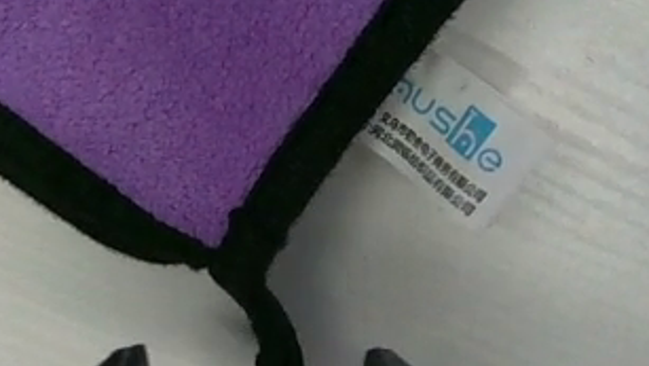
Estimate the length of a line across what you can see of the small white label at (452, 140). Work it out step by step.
Real size ~ 2.1 cm
Edges: (418, 183), (493, 92)
Apparent size = sqrt((493 - 418)**2 + (183 - 92)**2) = 118 px
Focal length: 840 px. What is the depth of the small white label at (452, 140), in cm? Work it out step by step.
Depth = focal length * real size / apparent size = 840 * 2.1 / 118 = 14.9 cm
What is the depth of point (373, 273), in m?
0.162
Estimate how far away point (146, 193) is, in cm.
15.3
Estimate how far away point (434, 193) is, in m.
0.152
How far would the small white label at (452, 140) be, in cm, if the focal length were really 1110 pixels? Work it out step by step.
Depth = focal length * real size / apparent size = 1110 * 2.1 / 118 = 19.8 cm
